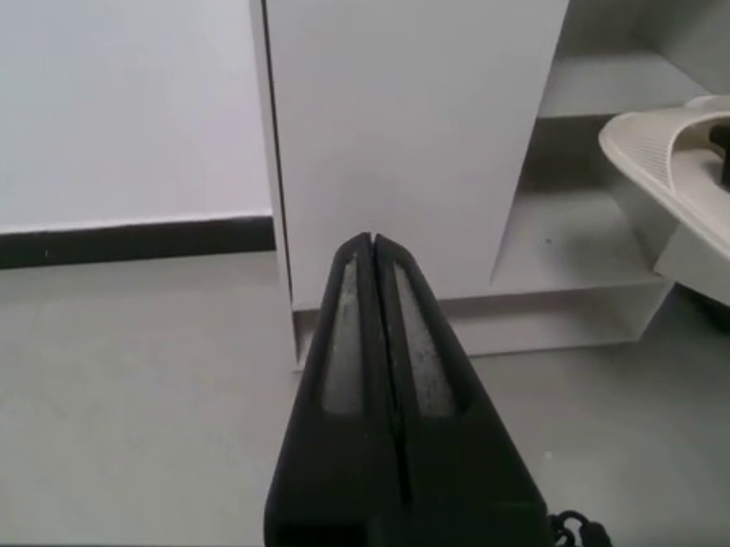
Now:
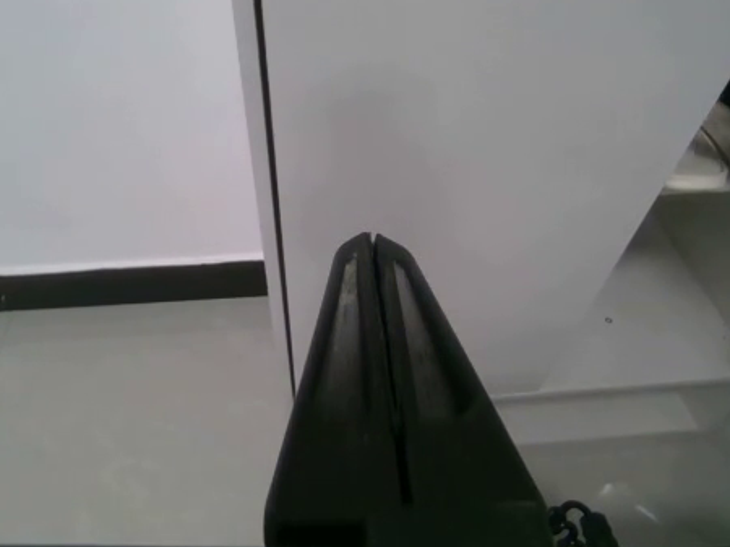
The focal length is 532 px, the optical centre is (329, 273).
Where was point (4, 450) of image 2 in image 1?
[53, 370]
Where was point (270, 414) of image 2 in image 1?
[274, 337]
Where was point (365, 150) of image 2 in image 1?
[336, 61]
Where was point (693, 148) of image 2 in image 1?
[583, 85]
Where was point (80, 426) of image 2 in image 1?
[115, 350]
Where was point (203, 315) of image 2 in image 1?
[215, 265]
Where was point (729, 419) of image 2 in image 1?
[654, 324]
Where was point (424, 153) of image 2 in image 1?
[374, 63]
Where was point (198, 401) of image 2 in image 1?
[214, 329]
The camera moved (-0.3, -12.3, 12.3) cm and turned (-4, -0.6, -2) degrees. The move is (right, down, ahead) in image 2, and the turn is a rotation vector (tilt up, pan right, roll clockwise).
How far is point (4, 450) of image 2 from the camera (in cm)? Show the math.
Match in image 1: (53, 370)
Lens distortion: small
Corrected for the turn = (53, 370) rotated by (4, 0.6, 2) degrees = (60, 322)
Shift in y = 322 - 450 = -128 px
Pixels from centre = 322 - 273 = 49 px
Depth = (focal length * move down - pixels from centre * move ahead) / shift = (532 * (-12.3) - 49 * 12.3) / (-128) = (-6543.6 - 602.7) / (-128) = -7146.3 / (-128) = 55.8 cm
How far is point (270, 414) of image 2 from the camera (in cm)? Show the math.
Match in image 1: (274, 337)
Lens distortion: small
Corrected for the turn = (274, 337) rotated by (4, 0.6, 2) degrees = (278, 298)
Shift in y = 298 - 414 = -116 px
Pixels from centre = 298 - 273 = 25 px
Depth = (focal length * move down - pixels from centre * move ahead) / shift = (532 * (-12.3) - 25 * 12.3) / (-116) = (-6543.6 - 307.5) / (-116) = -6851.1 / (-116) = 59.1 cm
